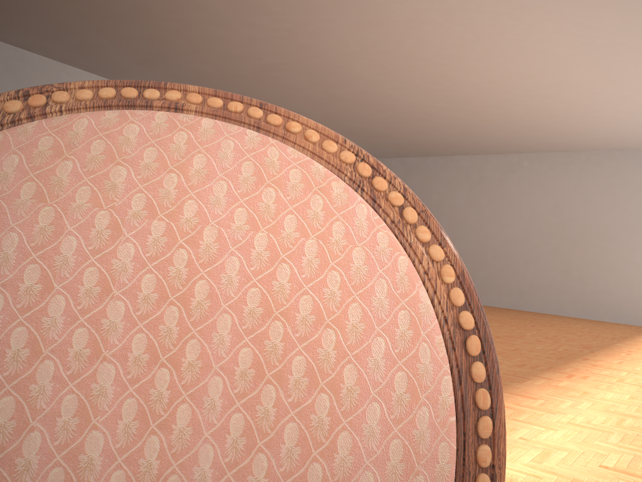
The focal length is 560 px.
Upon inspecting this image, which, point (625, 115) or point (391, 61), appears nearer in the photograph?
point (391, 61)

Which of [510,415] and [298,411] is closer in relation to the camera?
[298,411]

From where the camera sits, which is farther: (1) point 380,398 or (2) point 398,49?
(2) point 398,49

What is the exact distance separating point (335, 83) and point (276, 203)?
10.2 meters

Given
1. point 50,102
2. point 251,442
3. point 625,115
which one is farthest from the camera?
point 625,115

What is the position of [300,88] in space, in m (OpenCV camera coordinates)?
(-0.39, -3.03, 10.57)

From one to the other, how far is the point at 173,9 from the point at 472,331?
27.0ft

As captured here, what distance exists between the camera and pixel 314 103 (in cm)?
1156

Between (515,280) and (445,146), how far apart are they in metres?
3.85

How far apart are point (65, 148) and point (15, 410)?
13 centimetres

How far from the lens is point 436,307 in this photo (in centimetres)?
30

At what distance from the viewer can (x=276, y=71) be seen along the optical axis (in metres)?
9.76

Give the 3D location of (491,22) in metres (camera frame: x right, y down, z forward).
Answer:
(2.16, -2.85, 7.03)

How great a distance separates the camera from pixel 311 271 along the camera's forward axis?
284 mm

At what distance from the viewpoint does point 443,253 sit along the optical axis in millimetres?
311

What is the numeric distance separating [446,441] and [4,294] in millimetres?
223

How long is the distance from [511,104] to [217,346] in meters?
11.0

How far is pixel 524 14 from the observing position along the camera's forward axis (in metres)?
6.74

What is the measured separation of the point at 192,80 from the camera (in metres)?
10.8

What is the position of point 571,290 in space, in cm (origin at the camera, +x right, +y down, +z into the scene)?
(602, 102, 1335)

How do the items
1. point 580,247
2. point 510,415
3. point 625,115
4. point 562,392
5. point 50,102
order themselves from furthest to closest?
1. point 580,247
2. point 625,115
3. point 562,392
4. point 510,415
5. point 50,102

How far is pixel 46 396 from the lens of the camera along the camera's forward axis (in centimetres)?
26

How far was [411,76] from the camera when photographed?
9335mm
